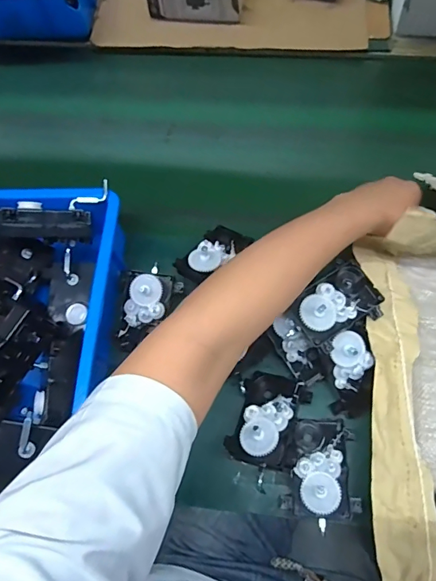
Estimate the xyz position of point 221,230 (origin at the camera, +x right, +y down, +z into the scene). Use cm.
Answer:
(0.5, -8.5, 59.1)

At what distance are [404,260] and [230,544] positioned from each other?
42.7cm

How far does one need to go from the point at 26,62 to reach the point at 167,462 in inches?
33.09

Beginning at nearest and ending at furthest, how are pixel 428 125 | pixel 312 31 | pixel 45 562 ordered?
pixel 45 562
pixel 428 125
pixel 312 31

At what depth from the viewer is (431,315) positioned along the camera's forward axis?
531 mm

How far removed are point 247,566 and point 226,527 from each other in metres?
0.05

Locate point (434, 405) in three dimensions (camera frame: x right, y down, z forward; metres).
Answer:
(0.258, 0.137, 0.492)

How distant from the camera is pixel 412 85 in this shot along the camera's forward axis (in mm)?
696

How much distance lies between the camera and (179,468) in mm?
283

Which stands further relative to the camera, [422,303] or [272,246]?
[422,303]

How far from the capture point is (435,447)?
477 mm

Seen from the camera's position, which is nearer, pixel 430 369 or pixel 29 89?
pixel 430 369

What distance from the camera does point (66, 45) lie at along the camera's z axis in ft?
2.60

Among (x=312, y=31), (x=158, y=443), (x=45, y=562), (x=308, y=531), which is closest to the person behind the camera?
(x=45, y=562)

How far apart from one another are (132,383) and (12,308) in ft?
0.73

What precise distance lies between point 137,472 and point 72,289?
0.34 m

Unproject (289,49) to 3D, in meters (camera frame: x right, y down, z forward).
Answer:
(0.135, -0.450, 0.767)

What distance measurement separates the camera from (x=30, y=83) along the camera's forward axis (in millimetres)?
818

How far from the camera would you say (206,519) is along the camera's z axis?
558mm

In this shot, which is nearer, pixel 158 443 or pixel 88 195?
pixel 158 443

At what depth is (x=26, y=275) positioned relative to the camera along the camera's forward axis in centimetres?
55.4

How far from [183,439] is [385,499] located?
0.25 m

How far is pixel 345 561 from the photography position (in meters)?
0.54
